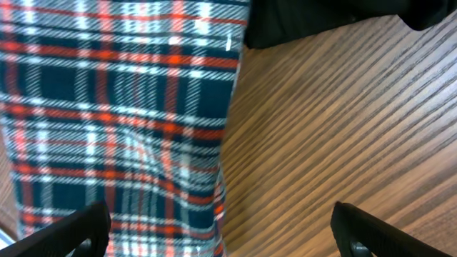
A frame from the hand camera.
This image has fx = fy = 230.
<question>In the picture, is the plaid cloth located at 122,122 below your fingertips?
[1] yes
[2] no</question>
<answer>[2]</answer>
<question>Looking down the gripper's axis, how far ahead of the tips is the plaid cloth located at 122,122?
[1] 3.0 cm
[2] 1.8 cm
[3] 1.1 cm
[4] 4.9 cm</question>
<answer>[4]</answer>
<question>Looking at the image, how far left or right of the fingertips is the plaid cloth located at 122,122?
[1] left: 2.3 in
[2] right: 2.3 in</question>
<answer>[1]</answer>
